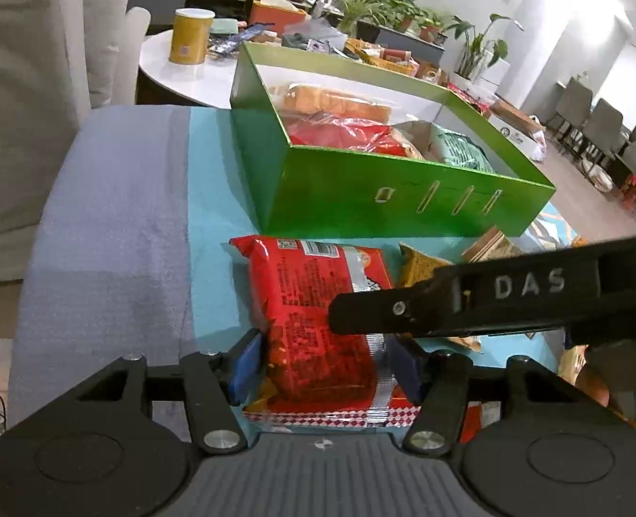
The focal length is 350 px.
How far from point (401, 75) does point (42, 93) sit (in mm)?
388

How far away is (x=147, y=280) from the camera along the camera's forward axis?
0.570 ft

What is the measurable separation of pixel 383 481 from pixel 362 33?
2.640 meters

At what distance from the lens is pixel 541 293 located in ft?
0.239

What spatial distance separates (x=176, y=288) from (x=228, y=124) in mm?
191

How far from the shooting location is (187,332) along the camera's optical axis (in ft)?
0.530

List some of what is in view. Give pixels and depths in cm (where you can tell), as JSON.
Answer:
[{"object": "yellow can", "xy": [189, 36], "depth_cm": 58.0}, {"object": "white round table", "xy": [182, 71], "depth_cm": 59.8}, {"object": "red snack packet", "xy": [319, 311]}, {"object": "green box", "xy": [369, 202], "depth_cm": 21.9}, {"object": "turquoise mat", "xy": [210, 202], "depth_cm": 22.7}]

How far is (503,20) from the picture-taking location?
2.464 meters

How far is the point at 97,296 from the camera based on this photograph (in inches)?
6.15

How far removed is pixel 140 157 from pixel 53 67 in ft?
0.424

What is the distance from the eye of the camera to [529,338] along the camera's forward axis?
0.754 feet

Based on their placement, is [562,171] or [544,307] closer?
[544,307]

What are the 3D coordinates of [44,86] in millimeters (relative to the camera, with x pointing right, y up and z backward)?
(-247, 153, -215)

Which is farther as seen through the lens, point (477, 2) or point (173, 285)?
point (477, 2)

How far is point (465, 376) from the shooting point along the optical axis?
0.285 feet

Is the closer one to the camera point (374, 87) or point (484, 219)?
point (484, 219)

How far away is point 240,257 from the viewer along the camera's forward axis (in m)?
0.205

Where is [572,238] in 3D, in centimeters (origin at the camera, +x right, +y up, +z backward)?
(34.3, 2.7, -38.3)
